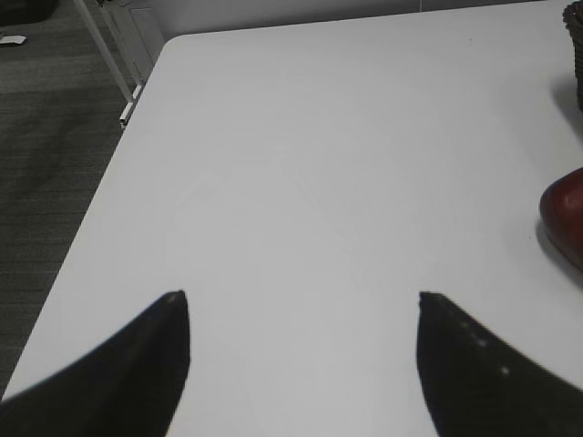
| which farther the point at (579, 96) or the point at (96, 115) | The point at (96, 115). |
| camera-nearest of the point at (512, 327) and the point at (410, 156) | The point at (512, 327). |
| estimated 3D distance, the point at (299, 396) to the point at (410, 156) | 0.246 m. |
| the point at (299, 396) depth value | 0.311 m. |
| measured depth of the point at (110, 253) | 0.402 m. |
